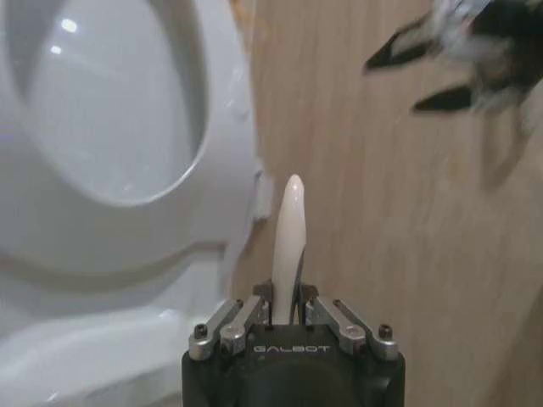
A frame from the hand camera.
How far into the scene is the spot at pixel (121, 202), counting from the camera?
28.7 cm or so.
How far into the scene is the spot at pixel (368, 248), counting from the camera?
63.1 cm or so.
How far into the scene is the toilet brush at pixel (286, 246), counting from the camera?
17.9 cm or so.
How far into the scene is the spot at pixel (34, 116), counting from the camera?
27.6 cm or so.
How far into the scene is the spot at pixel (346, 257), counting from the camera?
66.8 cm or so.
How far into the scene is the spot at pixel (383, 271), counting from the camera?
60.3 cm or so.
